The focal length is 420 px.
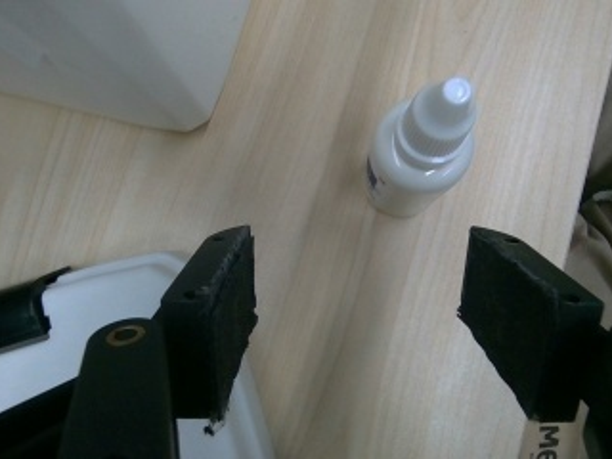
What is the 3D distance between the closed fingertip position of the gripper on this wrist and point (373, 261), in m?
0.060

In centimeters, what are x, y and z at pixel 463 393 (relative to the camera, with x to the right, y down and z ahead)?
(6.3, 6.5, 16.2)

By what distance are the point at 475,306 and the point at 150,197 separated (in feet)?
0.459

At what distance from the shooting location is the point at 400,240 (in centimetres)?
17.1

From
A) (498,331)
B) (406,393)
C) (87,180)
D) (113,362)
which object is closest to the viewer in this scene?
(113,362)

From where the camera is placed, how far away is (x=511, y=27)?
17.9 cm

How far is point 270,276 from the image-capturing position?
0.173 m

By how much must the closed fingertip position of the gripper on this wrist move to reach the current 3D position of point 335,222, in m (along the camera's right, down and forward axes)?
(-0.002, -0.010, 0.061)

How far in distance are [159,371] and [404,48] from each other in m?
0.170

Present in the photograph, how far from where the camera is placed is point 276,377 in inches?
6.62

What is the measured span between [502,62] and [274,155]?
0.107m

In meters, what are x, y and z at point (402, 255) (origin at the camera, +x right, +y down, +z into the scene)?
(0.040, 0.011, 0.170)

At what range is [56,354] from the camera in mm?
147

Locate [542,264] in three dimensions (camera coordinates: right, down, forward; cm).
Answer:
(4.7, 0.7, 8.0)

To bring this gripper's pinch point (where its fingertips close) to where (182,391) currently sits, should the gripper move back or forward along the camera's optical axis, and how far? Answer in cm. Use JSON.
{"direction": "back", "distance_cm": 3.8}

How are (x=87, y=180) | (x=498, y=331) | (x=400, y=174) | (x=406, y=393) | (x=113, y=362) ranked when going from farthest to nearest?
(x=87, y=180) > (x=406, y=393) > (x=400, y=174) > (x=498, y=331) > (x=113, y=362)

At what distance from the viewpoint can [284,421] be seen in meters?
0.166

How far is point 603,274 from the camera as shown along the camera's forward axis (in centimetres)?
26.4

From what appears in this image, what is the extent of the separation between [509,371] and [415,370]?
87 mm

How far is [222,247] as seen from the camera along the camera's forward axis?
3.60 inches

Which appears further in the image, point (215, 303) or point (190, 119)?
point (190, 119)

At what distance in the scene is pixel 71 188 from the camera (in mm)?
184

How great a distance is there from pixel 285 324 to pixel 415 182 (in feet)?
0.270

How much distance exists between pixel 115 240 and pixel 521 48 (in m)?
0.194

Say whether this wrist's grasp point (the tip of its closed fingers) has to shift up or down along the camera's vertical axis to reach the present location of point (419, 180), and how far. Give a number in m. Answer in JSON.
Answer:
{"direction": "up", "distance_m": 0.022}

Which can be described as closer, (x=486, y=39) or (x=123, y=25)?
(x=123, y=25)

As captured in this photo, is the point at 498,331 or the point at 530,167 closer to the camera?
the point at 498,331
